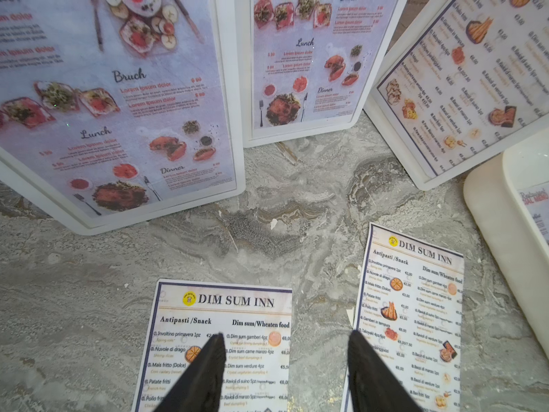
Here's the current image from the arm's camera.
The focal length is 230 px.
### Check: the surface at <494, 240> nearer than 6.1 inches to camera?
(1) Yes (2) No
2

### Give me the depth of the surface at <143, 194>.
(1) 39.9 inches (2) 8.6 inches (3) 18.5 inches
2

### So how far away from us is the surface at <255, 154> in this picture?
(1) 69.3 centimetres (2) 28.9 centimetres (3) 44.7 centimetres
2

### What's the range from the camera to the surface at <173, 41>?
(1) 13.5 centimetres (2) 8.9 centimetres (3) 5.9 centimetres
1

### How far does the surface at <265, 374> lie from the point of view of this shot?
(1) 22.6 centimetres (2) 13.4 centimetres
1

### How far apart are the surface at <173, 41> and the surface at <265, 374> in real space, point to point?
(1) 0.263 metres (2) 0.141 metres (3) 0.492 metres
1

